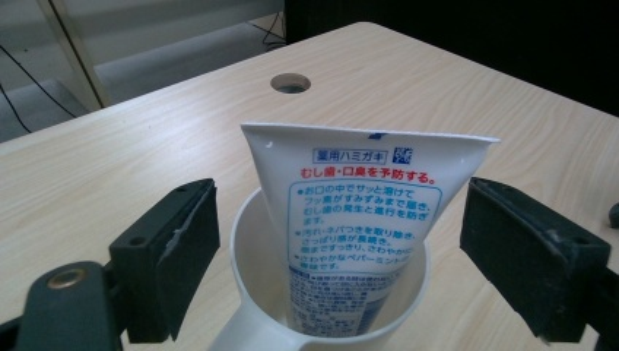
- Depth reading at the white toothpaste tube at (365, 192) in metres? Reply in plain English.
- It's about 0.086 metres away.
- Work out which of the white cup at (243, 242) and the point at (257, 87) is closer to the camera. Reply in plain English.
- I'd say the white cup at (243, 242).
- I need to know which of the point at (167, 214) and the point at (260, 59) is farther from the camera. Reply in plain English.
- The point at (260, 59).
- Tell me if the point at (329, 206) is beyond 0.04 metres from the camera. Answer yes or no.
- Yes
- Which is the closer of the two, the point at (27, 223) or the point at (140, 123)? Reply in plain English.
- The point at (27, 223) is the nearer one.
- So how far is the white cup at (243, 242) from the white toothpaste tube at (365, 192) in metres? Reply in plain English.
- About 0.063 metres.
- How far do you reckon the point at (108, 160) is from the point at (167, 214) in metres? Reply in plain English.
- approx 0.250 metres
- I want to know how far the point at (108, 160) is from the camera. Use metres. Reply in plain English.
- I'd say 0.277 metres.
